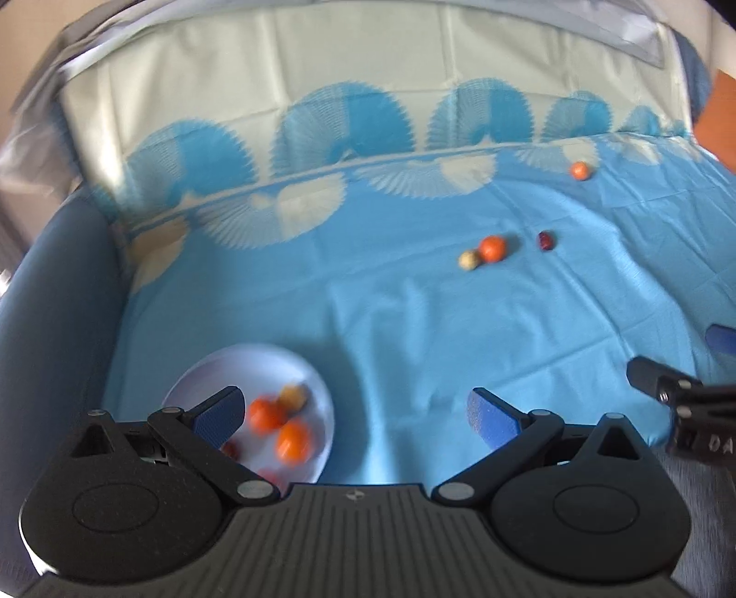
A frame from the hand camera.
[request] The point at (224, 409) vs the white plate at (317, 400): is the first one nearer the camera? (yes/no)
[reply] Yes
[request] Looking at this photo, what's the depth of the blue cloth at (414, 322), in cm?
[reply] 38.1 centimeters
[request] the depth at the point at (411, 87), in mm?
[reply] 524 millimeters
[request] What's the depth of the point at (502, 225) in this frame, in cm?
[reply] 46.5 centimeters
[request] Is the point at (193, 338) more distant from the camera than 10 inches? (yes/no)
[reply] Yes
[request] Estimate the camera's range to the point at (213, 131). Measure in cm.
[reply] 48.8 centimeters
